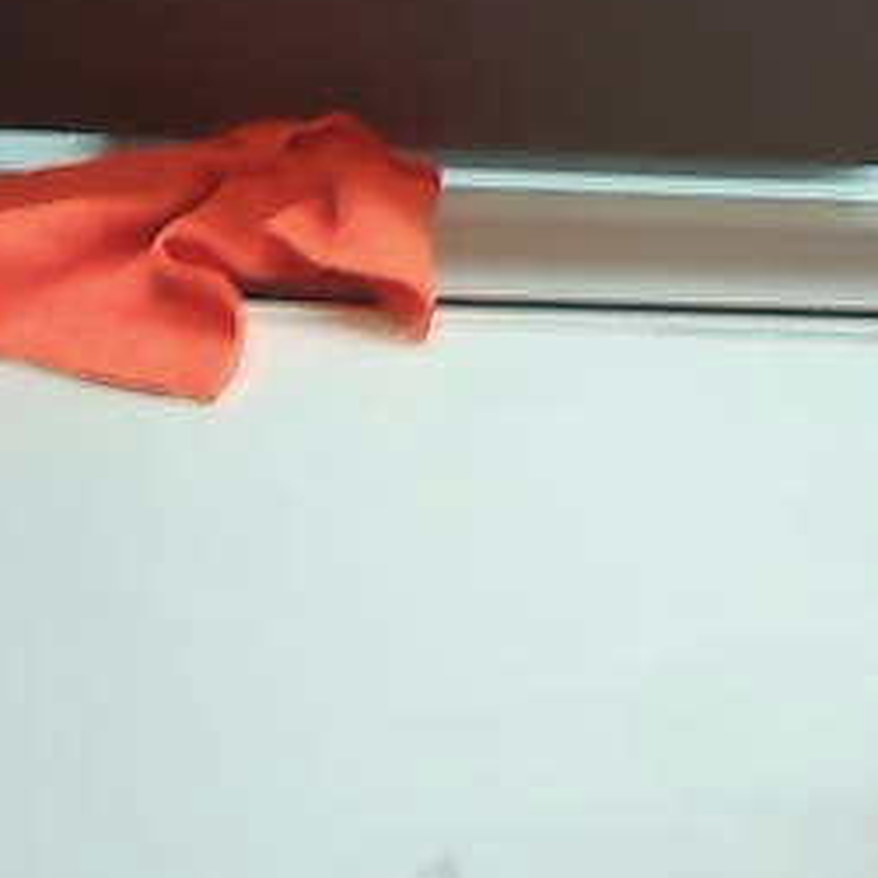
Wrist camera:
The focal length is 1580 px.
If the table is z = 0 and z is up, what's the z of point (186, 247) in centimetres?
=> It's 2.1 centimeters up.
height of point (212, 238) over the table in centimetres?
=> Its height is 2.1 centimeters.
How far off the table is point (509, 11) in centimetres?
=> It's 8.7 centimeters up.
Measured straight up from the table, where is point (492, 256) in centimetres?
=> It's 0.0 centimeters up.
